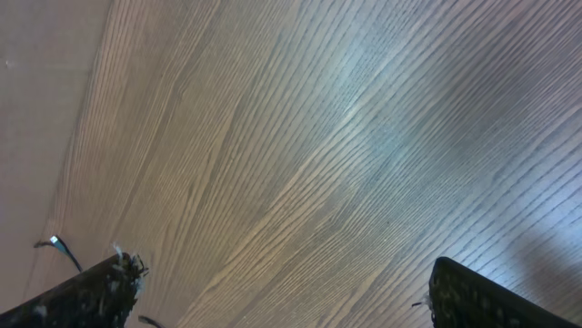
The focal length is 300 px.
In this photo, of the spot at (x=475, y=259) and the spot at (x=493, y=35), the more distant one is the spot at (x=475, y=259).
Between the spot at (x=307, y=309) and the spot at (x=432, y=73), the greater distance from the camera belongs to the spot at (x=307, y=309).
From the spot at (x=493, y=35) to the spot at (x=93, y=230) it is 0.730 m.
In the real scene, the spot at (x=23, y=114) and the spot at (x=475, y=259) are separated by 0.667 m, point to point.
